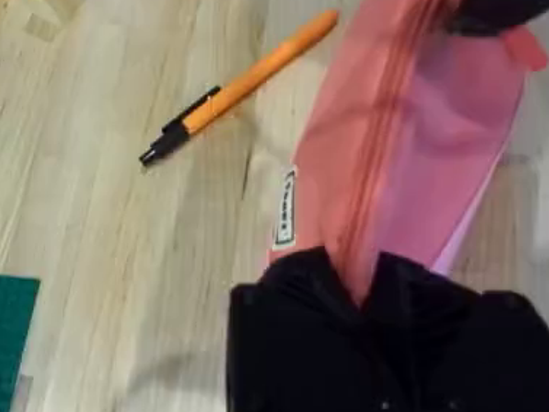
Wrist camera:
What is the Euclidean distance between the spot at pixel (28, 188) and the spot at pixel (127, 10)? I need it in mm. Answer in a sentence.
Between the spot at pixel (28, 188) and the spot at pixel (127, 10), the distance is 136 mm.
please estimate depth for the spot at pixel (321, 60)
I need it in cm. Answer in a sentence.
The distance from the camera to the spot at pixel (321, 60) is 31.8 cm.
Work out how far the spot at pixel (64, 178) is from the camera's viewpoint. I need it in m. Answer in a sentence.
The range from the camera to the spot at pixel (64, 178) is 0.311 m.
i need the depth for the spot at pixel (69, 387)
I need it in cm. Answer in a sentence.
The spot at pixel (69, 387) lies at roughly 26.6 cm from the camera.
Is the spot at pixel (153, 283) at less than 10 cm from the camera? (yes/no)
No
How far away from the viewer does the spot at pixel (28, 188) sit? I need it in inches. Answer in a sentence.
From the viewpoint of this photo, the spot at pixel (28, 188) is 12.3 in away.
